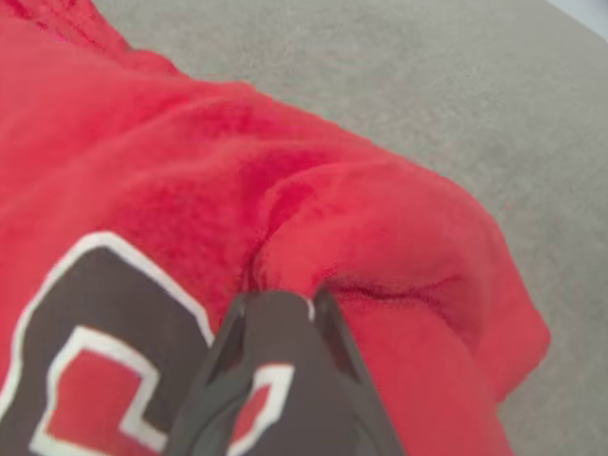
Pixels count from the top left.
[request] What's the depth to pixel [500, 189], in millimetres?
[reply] Approx. 236 mm.
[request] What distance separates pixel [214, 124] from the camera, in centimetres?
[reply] Approx. 12.5 cm.
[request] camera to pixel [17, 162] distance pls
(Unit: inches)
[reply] Approx. 4.6 in.
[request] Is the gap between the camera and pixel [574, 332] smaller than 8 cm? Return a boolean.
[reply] False
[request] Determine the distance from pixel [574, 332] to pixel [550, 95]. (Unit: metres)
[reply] Approx. 0.168 m.
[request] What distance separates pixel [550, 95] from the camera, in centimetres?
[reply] Approx. 30.8 cm.
